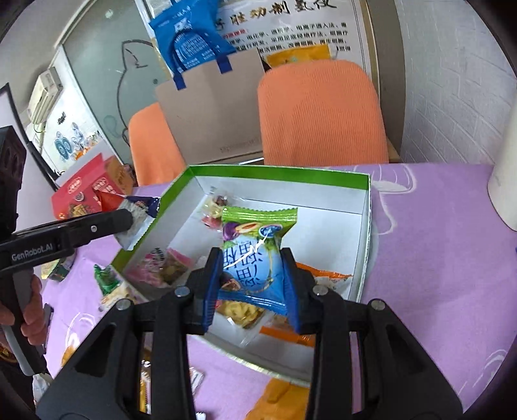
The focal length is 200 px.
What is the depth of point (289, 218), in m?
0.122
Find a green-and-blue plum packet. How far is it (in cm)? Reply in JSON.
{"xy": [255, 255], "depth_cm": 11.2}
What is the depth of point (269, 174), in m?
0.263
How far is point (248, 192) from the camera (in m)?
0.310
